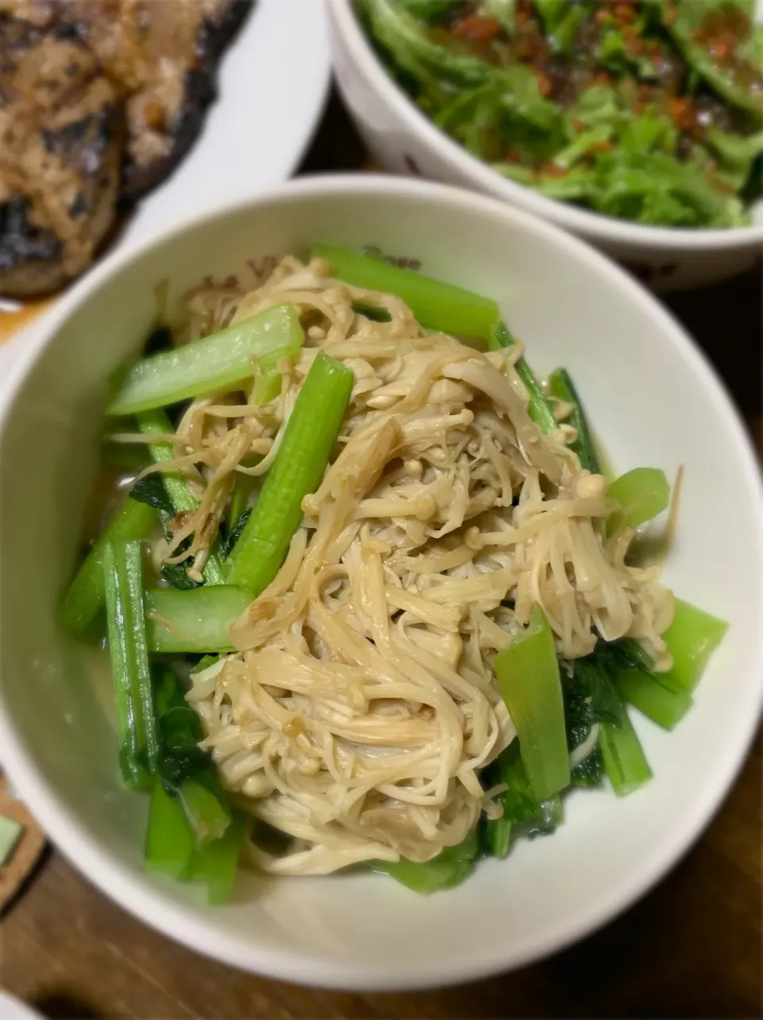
Question: How far away from the viewer does the green vegetable leaf located at column 435, row 867 sit?
Answer: approx. 26 cm

Question: How far away from the viewer does the green leafy vegetable located at column 129, row 662 sit?
Answer: approx. 26 cm

Question: How far away from the viewer does pixel column 316, row 810 sit?
Answer: approx. 26 cm

